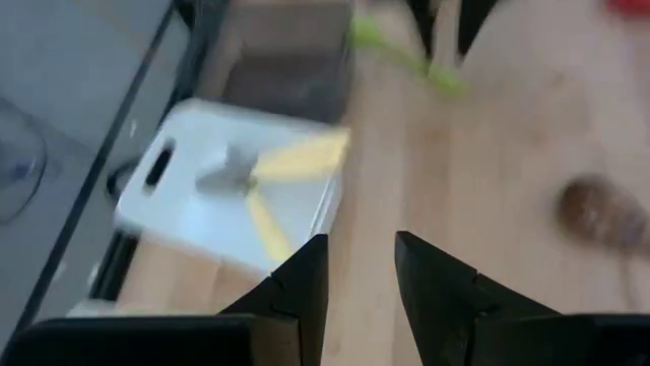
[request] Give the depth of the spot at pixel [565, 53] relative to the camera. Give it in millimetres. No need to be exact. Reply in plain English.
[reply] Looking through the camera, the spot at pixel [565, 53] is about 372 mm away.
[request] What's the depth of the spot at pixel [306, 86] in this frame? Give it in millimetres. No need to be exact. Reply in plain English.
[reply] From where the picture was taken, the spot at pixel [306, 86] is about 427 mm away.
[request] When you look at this photo, can you tell me which of the two, the spot at pixel [356, 260] or the spot at pixel [225, 65], is positioned farther away from the camera that took it? Reply in plain English.
[reply] From the camera's viewpoint, the farther of the spot at pixel [356, 260] and the spot at pixel [225, 65] is the spot at pixel [225, 65].
[request] Kindly provide the distance between the spot at pixel [134, 242] and the spot at pixel [33, 125]. Give it in millimetres. No need to be exact. Reply in plain English.
[reply] Measured point to point, the spot at pixel [134, 242] and the spot at pixel [33, 125] are 2000 mm apart.
